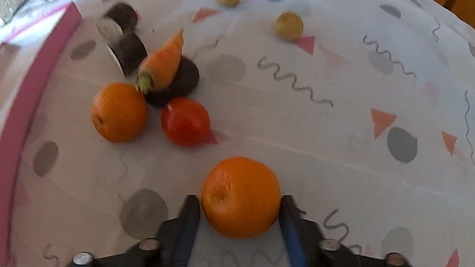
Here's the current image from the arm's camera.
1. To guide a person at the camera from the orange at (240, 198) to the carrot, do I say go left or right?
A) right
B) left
B) left
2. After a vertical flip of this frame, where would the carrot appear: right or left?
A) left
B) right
A) left
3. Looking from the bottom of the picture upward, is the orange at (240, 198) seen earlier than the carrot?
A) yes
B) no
A) yes
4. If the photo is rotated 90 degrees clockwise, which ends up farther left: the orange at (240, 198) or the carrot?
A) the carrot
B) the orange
B) the orange
